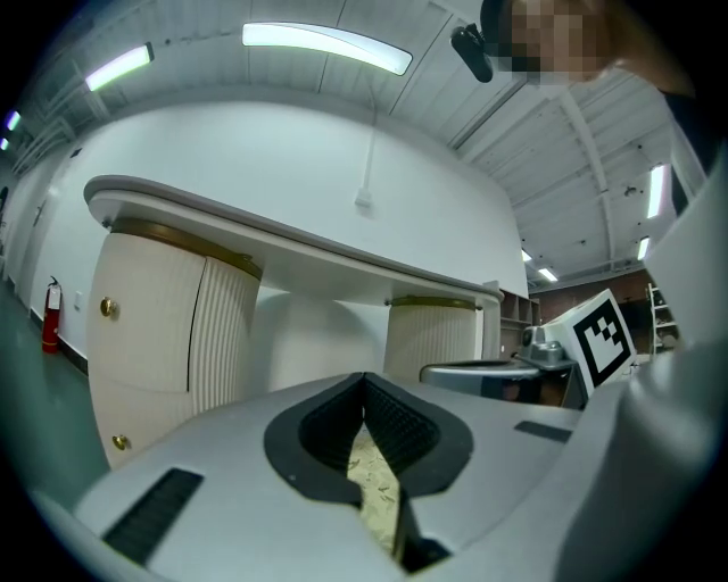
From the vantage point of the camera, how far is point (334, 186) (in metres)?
0.860

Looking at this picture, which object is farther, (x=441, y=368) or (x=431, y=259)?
(x=431, y=259)

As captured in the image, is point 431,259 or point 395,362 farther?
point 431,259

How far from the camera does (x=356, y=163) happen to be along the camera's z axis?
3.085ft

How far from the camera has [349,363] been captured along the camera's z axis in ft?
2.481

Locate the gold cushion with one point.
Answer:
(370, 467)

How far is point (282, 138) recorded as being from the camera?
2.645ft

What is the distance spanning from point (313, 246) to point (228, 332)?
0.235m

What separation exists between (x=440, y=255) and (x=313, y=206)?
0.805 meters

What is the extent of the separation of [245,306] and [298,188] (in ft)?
2.430

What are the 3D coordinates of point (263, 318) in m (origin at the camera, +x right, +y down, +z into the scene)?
(-0.428, 0.124, 0.670)

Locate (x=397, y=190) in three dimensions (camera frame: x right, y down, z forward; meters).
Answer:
(0.221, -0.644, 1.003)

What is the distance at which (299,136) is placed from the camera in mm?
846

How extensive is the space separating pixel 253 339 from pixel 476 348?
4.325 feet

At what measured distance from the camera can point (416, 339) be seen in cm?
43.0

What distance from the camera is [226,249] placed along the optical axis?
0.255 meters

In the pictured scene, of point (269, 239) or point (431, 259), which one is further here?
point (431, 259)

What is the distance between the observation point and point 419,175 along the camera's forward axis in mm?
1112
